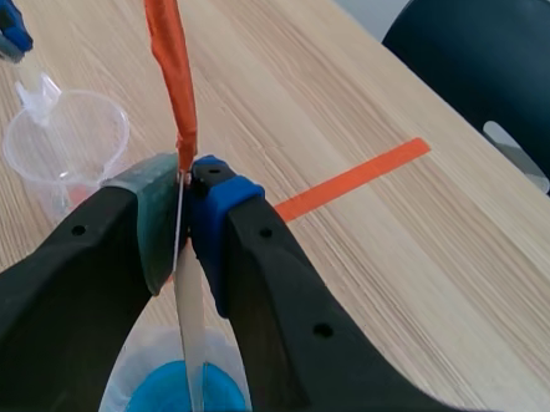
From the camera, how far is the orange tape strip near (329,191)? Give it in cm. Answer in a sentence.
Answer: The orange tape strip near (329,191) sits about 45.8 centimetres away.
